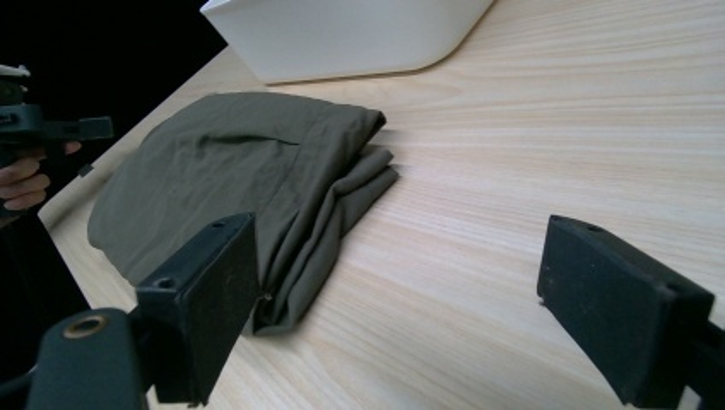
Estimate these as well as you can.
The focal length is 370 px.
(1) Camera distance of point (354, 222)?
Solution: The camera is 197 mm from point (354, 222).
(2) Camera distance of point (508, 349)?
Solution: The camera is 121 mm from point (508, 349).
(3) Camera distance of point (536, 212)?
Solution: The camera is 149 mm from point (536, 212).
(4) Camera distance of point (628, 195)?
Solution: The camera is 135 mm from point (628, 195).
